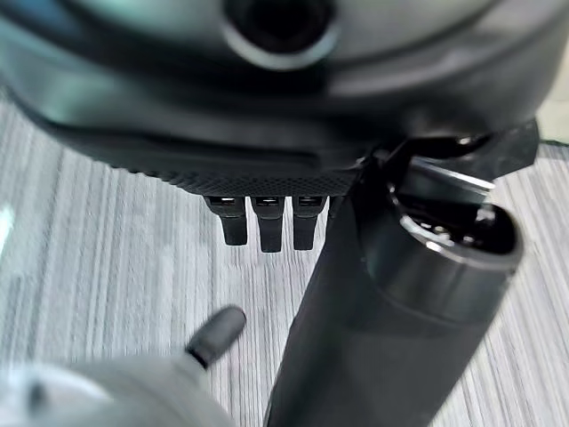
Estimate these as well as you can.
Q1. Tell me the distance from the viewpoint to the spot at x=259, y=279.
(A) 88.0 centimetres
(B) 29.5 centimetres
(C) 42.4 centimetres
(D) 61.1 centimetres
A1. D

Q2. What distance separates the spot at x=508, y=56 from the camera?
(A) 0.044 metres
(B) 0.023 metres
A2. A

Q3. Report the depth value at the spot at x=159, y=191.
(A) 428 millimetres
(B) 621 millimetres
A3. B

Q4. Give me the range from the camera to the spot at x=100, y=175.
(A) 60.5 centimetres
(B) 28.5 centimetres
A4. A

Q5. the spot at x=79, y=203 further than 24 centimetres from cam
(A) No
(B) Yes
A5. B

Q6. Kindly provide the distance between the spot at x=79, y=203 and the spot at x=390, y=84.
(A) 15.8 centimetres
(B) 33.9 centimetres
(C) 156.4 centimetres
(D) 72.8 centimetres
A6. D

